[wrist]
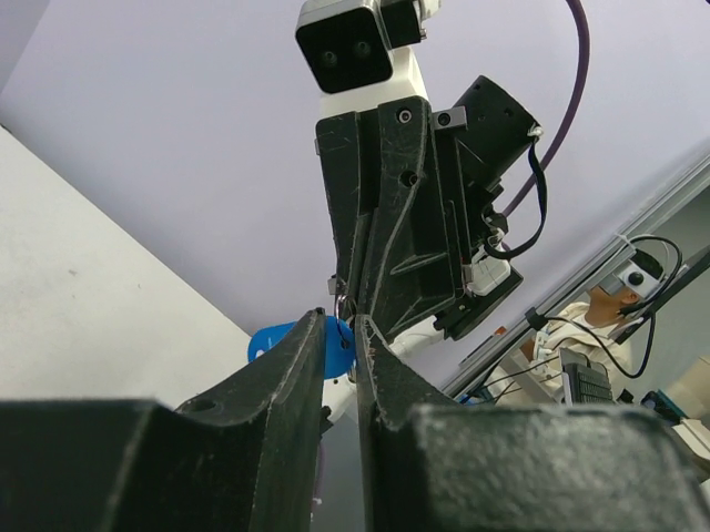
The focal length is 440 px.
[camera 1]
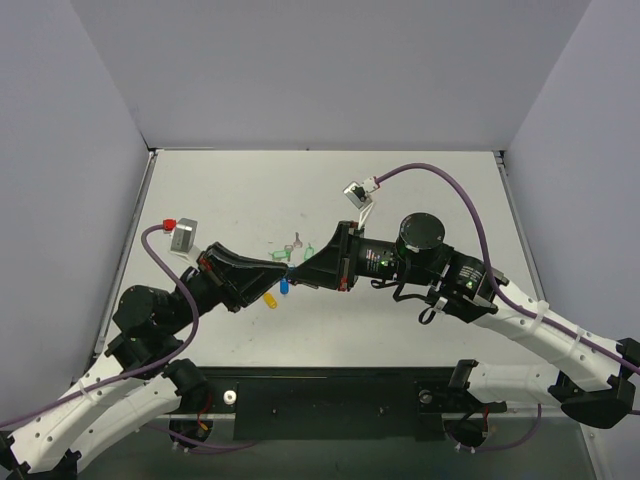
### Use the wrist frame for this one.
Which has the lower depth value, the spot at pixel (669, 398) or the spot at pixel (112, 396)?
spot at pixel (112, 396)

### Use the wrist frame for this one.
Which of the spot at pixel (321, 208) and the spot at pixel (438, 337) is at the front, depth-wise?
spot at pixel (438, 337)

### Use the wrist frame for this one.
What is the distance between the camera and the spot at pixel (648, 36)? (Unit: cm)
66.6

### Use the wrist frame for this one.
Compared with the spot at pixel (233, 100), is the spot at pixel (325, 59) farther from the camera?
nope

